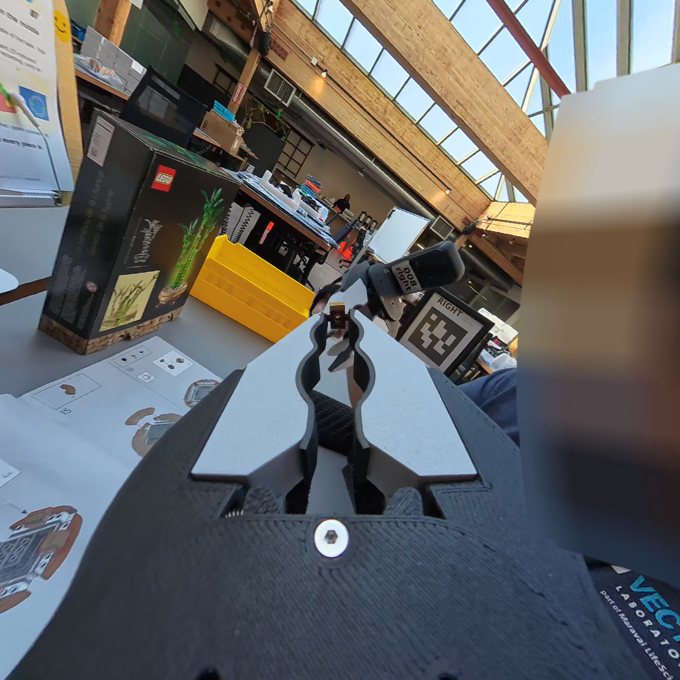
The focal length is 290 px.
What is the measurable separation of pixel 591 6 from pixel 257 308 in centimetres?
741.2

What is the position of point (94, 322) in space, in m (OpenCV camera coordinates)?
(-0.290, -0.021, 0.338)

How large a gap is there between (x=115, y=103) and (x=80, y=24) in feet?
13.70

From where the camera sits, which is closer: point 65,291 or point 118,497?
point 118,497

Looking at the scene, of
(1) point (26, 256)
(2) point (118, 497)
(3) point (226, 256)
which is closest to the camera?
(2) point (118, 497)

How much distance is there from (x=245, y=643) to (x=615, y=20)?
7.45m

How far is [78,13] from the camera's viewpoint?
409.7 centimetres

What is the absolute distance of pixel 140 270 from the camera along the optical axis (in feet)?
1.15

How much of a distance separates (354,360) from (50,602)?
285 mm

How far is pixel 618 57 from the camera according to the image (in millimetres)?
4348

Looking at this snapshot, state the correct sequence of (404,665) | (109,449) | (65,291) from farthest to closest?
1. (65,291)
2. (109,449)
3. (404,665)

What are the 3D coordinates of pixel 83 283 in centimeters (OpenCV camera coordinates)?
(-28.7, -6.3, 31.9)

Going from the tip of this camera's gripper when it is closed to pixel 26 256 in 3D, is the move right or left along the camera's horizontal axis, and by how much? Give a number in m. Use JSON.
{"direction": "left", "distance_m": 0.461}

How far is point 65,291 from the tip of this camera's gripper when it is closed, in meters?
0.36

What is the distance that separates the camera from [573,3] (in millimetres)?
4417

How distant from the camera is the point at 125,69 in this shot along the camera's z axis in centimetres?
230.2

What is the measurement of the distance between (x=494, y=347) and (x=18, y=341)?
3.00m

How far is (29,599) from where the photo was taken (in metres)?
0.19

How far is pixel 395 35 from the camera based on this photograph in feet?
11.13

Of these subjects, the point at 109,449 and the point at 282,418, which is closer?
the point at 282,418

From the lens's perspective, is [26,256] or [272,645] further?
[26,256]

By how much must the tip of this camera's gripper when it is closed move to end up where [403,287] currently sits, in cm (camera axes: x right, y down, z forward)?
(8.0, -5.1, 20.1)

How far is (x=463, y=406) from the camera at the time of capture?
0.08 metres

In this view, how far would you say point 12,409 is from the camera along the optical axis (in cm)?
25.6

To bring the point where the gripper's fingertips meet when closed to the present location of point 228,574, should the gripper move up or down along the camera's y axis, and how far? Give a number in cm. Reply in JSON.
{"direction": "down", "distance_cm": 5.2}

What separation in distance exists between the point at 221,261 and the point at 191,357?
1.240ft

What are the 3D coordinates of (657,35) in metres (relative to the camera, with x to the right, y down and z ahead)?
(4.327, -4.139, 3.884)
